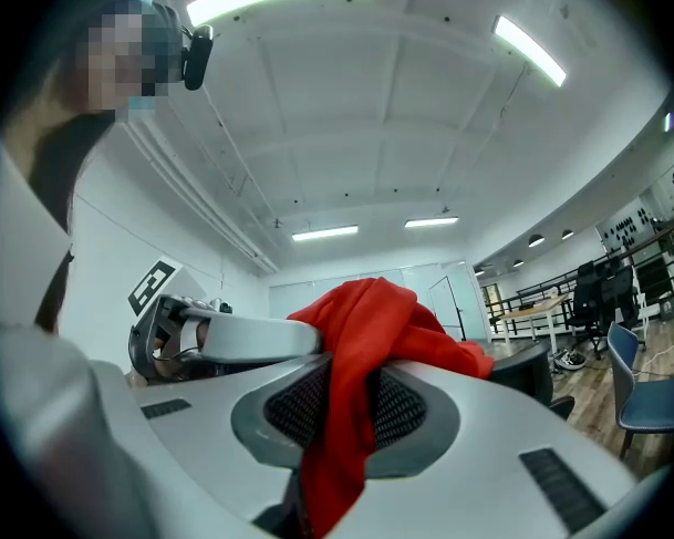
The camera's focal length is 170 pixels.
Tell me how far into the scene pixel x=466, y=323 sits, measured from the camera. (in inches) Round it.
~140 inches
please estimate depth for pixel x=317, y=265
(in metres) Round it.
~4.19 metres
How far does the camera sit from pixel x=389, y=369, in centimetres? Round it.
~9 centimetres
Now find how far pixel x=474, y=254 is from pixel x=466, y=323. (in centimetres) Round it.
~197 centimetres
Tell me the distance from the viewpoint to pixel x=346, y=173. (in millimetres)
~2878 millimetres
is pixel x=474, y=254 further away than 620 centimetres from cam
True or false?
false
